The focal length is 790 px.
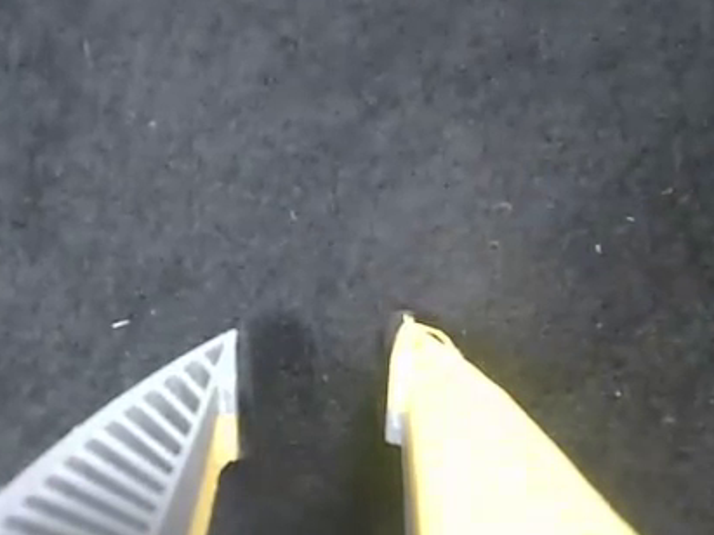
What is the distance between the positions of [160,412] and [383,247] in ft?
0.142

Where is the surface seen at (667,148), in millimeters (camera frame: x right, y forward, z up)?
(49, 129, 19)

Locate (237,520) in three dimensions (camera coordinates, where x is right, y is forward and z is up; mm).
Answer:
(-20, 131, -42)

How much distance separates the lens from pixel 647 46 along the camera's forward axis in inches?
4.93

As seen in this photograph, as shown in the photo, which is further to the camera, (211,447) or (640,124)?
(640,124)

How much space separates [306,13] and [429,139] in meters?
0.027

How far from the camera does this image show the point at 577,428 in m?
0.136

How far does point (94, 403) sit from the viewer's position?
124 mm

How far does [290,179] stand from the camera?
12.1cm

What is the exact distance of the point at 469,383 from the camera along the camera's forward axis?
11.3cm

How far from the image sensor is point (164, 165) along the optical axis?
118 millimetres

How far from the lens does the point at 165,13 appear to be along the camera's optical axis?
0.374 ft

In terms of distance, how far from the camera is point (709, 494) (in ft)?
0.466

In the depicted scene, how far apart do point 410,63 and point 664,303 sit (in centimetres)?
5.7

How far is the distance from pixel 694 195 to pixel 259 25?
0.074 m

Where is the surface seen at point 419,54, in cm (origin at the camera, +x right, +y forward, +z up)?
(0.9, 12.0, 3.2)

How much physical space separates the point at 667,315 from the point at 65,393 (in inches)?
3.85

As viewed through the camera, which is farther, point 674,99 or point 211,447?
point 674,99

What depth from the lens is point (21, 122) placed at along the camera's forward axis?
114 mm

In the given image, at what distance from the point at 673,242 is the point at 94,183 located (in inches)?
3.62
